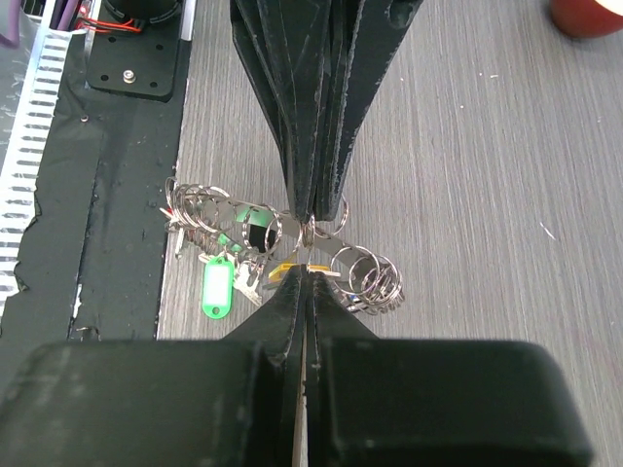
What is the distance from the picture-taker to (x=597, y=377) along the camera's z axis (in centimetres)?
36.0

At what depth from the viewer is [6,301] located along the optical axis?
271 millimetres

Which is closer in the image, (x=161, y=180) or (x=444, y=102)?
(x=161, y=180)

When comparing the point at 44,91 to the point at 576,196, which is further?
the point at 576,196

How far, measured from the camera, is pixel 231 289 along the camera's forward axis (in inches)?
12.15

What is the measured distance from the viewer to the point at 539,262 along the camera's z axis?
380 millimetres

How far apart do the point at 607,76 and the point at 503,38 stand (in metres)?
0.15

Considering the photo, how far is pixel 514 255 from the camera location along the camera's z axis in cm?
37.6

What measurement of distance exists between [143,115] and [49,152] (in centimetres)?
7.9

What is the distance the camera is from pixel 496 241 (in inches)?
14.77

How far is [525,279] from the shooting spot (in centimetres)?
37.1

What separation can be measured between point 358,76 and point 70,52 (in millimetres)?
336

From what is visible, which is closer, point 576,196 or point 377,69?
point 377,69

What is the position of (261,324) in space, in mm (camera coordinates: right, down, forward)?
(-12, 21, 90)

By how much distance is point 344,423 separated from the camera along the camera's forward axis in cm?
3.0

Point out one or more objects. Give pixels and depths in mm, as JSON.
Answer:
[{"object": "green tag", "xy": [216, 286], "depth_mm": 306}]

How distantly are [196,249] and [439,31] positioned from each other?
1.190 feet

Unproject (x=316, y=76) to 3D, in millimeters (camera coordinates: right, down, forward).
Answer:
(1, -43, 103)
